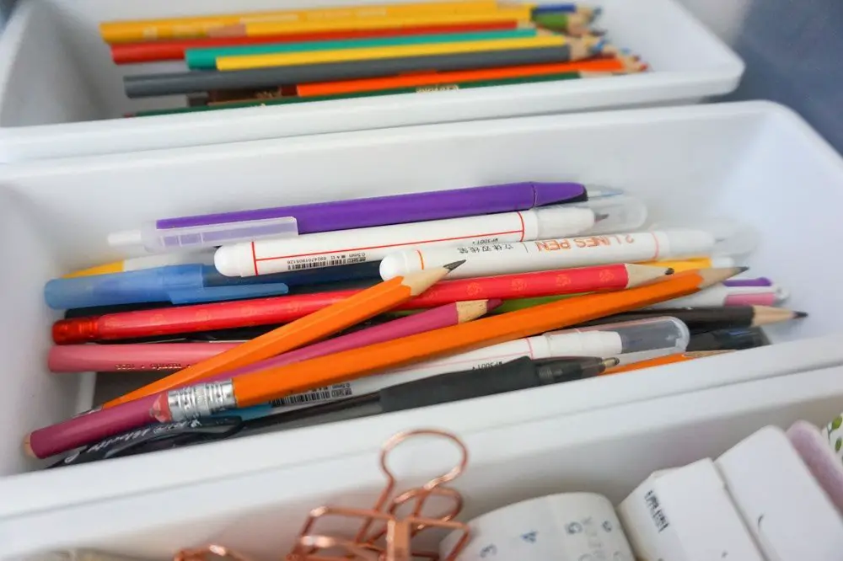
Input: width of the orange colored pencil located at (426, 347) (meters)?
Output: 0.006 m
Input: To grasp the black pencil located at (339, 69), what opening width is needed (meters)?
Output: 0.006 m
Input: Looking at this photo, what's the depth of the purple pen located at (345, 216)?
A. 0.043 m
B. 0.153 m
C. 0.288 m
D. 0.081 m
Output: C.
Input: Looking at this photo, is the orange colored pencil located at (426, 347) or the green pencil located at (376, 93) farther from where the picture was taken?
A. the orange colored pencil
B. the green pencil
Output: B.
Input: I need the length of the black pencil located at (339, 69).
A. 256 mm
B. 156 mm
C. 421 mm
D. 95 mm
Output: B.
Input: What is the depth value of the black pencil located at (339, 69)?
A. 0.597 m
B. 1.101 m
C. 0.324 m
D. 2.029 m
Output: C.
